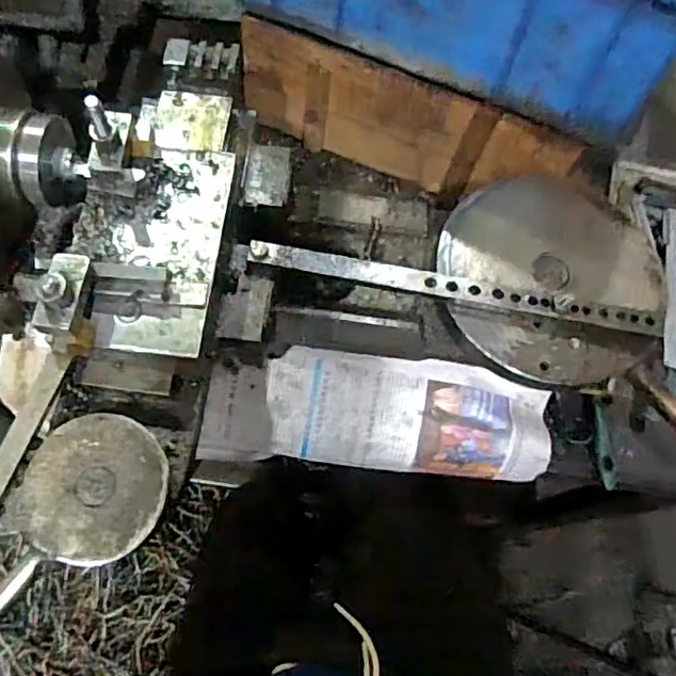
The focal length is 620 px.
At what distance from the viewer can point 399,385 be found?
600mm

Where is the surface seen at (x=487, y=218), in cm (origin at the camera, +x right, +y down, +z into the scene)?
(12.6, -10.5, 54.6)

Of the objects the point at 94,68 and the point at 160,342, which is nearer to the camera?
the point at 160,342

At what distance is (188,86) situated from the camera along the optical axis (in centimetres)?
56.3

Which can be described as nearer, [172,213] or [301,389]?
[172,213]

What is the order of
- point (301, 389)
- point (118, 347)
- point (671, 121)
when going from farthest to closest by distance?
point (671, 121) > point (301, 389) > point (118, 347)

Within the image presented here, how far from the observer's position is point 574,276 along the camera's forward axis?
1.762 ft

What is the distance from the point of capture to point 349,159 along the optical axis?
0.721m

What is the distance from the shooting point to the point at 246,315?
500mm

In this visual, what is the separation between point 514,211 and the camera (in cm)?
55.2

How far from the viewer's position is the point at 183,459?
1.509 feet

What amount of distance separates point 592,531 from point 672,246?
790 millimetres

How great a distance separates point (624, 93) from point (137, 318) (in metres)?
0.414

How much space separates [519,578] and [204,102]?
1140 millimetres

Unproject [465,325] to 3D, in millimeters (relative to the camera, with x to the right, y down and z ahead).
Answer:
(100, -11, 515)

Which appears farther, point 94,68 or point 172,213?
point 94,68

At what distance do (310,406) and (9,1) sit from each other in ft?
1.661

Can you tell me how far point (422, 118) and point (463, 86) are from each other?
0.247ft

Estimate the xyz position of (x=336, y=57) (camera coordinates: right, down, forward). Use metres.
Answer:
(-0.004, -0.278, 0.597)

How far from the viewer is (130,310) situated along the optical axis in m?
0.438

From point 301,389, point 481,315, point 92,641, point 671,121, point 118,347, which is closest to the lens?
point 118,347

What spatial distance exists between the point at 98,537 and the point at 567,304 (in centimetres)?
39.2

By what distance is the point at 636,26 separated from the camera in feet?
1.479
